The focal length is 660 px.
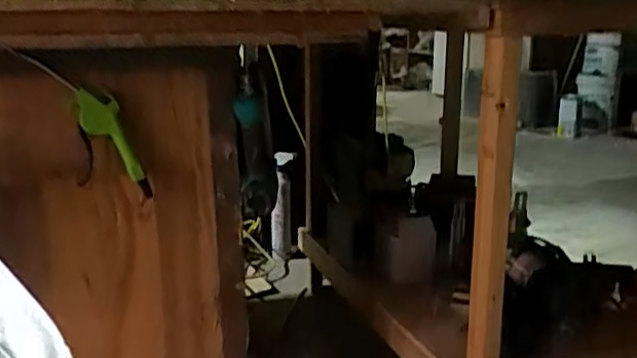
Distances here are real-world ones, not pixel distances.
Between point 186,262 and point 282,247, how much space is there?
1.253 metres

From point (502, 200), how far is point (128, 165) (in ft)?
1.828

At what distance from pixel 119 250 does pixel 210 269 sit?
146 millimetres

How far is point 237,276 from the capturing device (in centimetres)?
107.1

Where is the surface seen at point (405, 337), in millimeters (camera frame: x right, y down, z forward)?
(179, 329, 1366)

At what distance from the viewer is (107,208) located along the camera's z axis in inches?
38.55

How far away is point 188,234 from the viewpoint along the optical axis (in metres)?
1.052

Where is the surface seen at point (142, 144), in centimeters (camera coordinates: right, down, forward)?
(-27.0, -5.3, 101.3)

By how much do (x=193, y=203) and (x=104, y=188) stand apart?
14.3 cm

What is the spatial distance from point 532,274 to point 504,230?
23.8 centimetres

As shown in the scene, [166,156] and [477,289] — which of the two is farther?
[477,289]

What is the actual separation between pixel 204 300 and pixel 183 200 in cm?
16.8

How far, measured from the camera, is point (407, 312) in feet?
4.470

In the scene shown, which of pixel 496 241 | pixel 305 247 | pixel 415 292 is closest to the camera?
pixel 496 241

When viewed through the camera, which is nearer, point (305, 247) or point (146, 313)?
point (146, 313)

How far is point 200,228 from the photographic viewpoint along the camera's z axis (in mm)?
1047

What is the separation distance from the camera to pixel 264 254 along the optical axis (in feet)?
7.246

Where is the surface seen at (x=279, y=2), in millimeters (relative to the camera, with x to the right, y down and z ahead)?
(-51, -233, 872)

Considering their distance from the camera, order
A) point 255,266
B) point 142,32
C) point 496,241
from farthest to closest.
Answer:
point 255,266
point 496,241
point 142,32

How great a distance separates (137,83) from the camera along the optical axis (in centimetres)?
96.9

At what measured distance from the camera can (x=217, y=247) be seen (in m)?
1.066

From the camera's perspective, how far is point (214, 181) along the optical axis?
1022 millimetres

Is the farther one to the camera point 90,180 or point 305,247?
point 305,247
